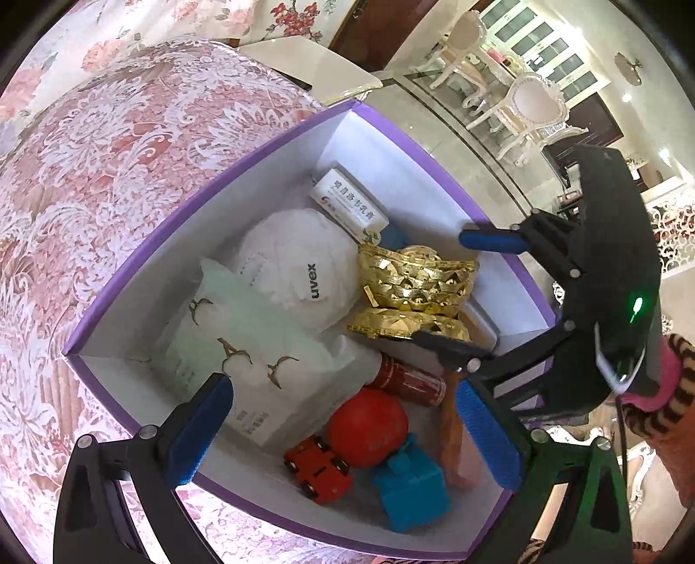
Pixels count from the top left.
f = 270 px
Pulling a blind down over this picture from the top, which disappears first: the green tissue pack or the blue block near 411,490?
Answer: the green tissue pack
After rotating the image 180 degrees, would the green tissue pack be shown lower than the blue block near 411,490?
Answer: yes
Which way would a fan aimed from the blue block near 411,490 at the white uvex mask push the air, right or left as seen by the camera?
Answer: left
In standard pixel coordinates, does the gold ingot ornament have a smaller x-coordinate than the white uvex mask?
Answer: no
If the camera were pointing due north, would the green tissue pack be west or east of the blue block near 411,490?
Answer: west
